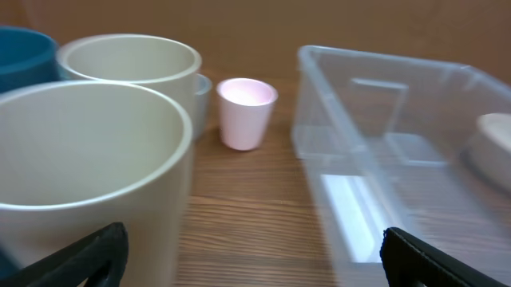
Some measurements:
**Would the dark blue cup have to move rightward in the picture to reach its centre?
(A) yes
(B) no**
A

**If a printed copy of the photo were rotated by 180 degrees twice, where would the dark blue cup be, left or right?
(A) left
(B) right**
A

**Mirror this picture across its horizontal midline: is the container near (386,135) now right or left of centre?
(A) left
(B) right**
B

